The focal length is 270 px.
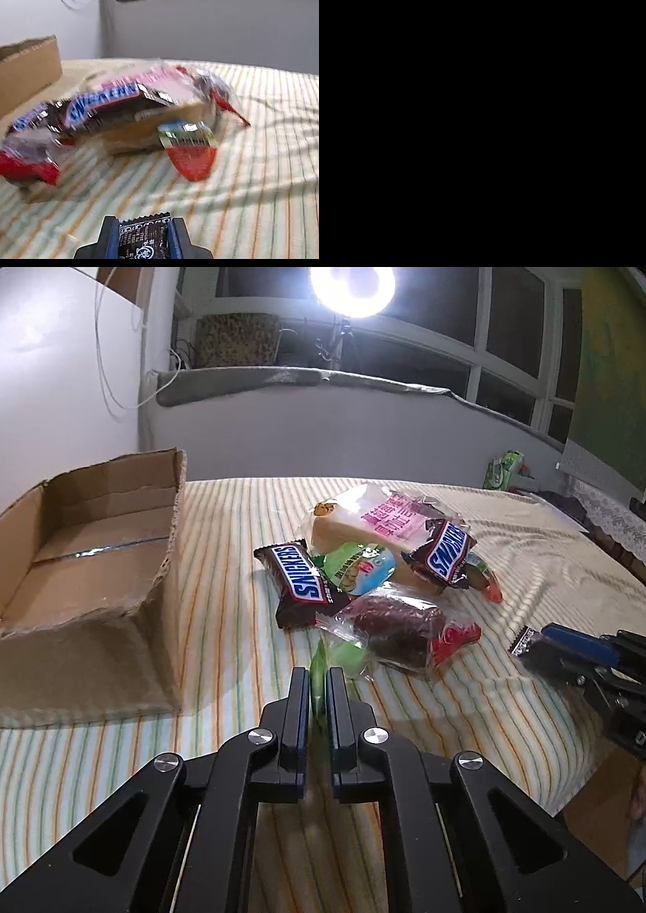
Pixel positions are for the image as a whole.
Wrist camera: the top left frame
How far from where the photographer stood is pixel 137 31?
84.7 cm

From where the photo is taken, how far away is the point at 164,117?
18.6 cm

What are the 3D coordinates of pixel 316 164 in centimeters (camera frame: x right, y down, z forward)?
(11.7, 2.3, 17.4)

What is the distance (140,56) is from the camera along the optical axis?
88.6 cm

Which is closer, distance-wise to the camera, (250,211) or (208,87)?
(250,211)

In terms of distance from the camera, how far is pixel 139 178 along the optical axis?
0.168 m

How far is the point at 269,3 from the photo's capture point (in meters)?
0.673

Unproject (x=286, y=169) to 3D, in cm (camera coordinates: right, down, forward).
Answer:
(8.9, 2.6, 17.0)

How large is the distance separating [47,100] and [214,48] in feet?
2.013

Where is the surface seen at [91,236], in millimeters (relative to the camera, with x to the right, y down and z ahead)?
(-35, 55, 127)

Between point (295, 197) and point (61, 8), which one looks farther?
point (61, 8)

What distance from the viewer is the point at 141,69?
25.2 centimetres

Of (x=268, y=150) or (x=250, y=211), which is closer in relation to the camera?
(x=250, y=211)

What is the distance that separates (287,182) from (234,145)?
0.055 meters

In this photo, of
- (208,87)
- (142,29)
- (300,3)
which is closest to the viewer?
(208,87)

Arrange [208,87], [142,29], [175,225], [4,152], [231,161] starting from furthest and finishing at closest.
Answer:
[142,29] → [208,87] → [231,161] → [4,152] → [175,225]

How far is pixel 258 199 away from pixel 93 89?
164mm

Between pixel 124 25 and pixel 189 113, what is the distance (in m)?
0.746

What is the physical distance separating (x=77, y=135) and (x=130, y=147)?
0.042 metres

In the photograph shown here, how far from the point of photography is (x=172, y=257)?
8.9cm

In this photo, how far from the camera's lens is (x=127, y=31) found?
85.5 cm

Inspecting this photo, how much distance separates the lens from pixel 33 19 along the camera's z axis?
55.6 centimetres

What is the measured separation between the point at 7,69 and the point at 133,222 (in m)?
0.255
